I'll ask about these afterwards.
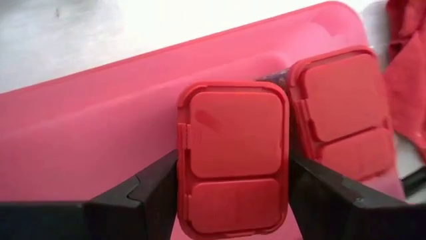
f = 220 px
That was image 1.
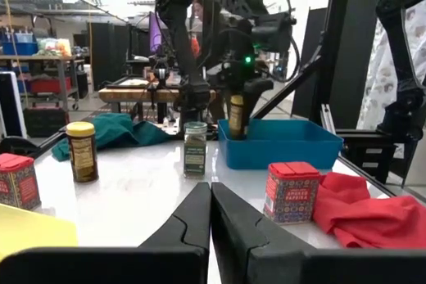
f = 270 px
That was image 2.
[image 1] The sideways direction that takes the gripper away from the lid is left.
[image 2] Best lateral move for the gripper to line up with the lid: left.
